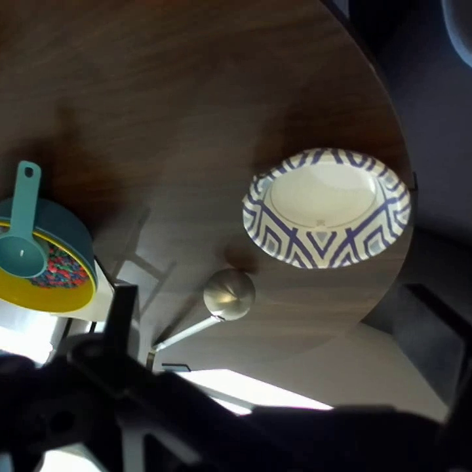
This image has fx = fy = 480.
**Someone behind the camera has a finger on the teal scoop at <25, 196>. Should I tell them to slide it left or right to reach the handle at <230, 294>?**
right

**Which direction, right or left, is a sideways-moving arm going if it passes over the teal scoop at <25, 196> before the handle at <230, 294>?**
right

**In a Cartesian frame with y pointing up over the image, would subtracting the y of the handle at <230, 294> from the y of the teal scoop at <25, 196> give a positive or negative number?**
positive

